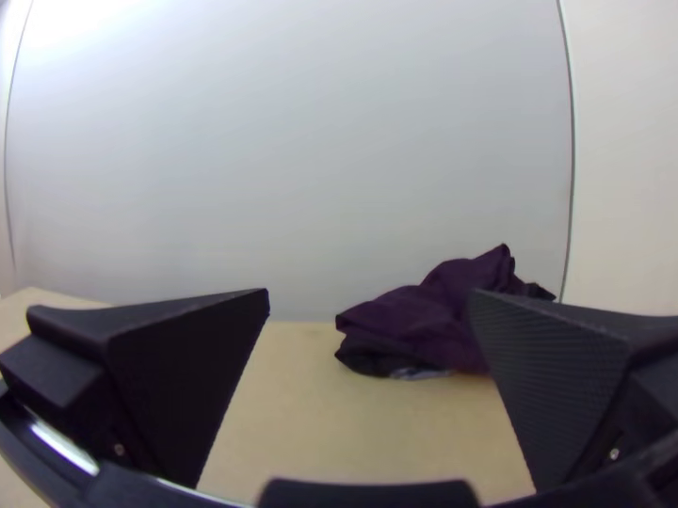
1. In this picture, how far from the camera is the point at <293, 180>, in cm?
Approx. 65.7 cm.
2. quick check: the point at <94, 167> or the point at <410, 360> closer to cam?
The point at <410, 360>.
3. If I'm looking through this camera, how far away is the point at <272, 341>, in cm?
Approx. 52.7 cm.
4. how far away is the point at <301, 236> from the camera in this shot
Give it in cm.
Approx. 68.6 cm.
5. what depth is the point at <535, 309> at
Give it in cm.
Approx. 6.5 cm.
